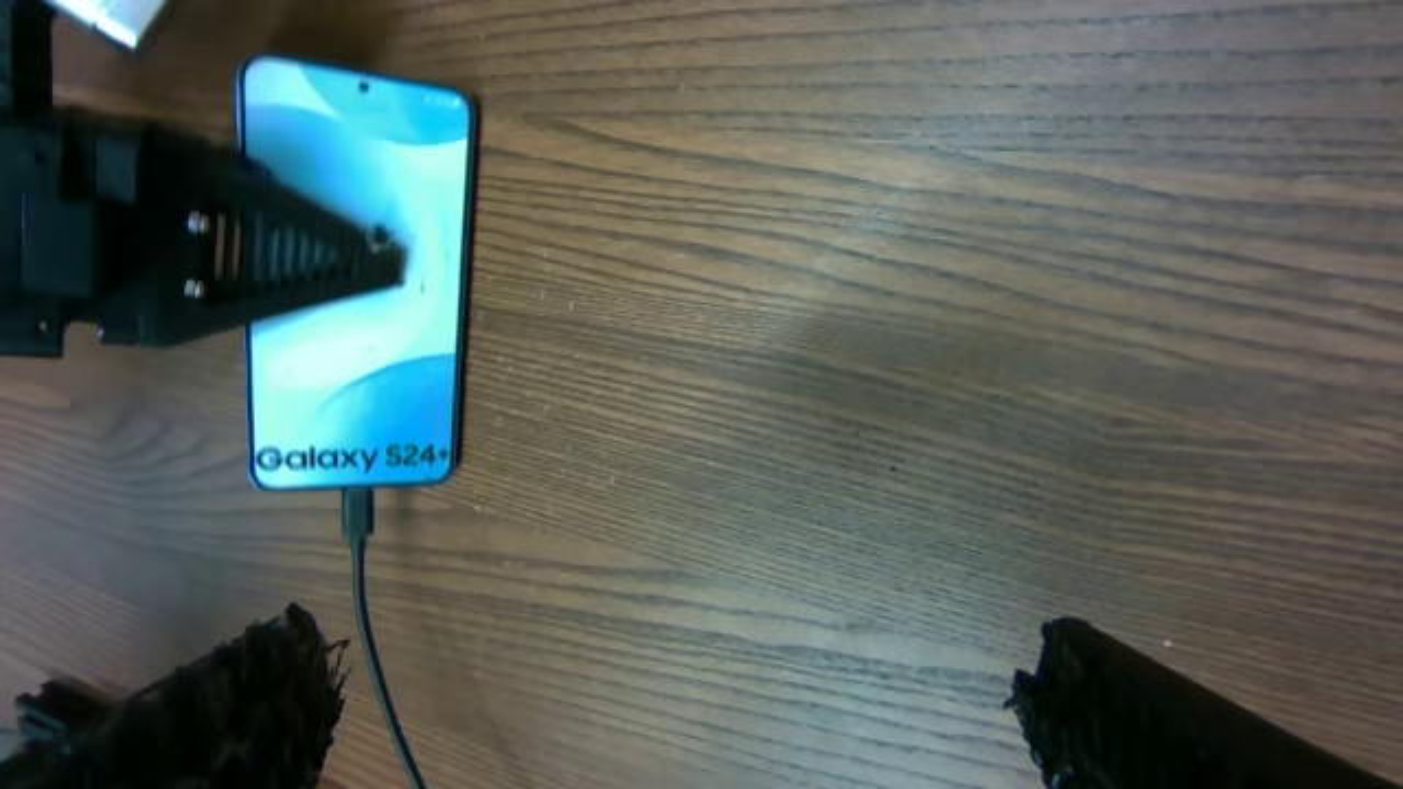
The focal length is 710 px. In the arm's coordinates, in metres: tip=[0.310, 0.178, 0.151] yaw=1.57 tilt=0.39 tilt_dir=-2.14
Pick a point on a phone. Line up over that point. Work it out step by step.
Phone: at (362, 139)
Going straight down, the gripper lands at: (849, 397)
Offset right in the picture: about -0.177 m
Offset up in the picture: about 0.087 m
Picture right, in the arm's axes = (cos(yaw), sin(yaw)) = (cos(1.57), sin(1.57)) = (0.001, 1.000)
Picture up, in the arm's axes = (-sin(yaw), cos(yaw)) = (-1.000, 0.001)
Move = offset right * picture right + offset up * picture up = -0.177 * (0.001, 1.000) + 0.087 * (-1.000, 0.001) = (-0.087, -0.177) m
New position = tip + move = (0.310, 0.178) + (-0.087, -0.177) = (0.223, 0.001) m
Length of the move = sqrt((-0.087)^2 + (-0.177)^2) = 0.197 m
Lined up to begin with (within 0.02 m)? 0.197 >= 0.02, so no
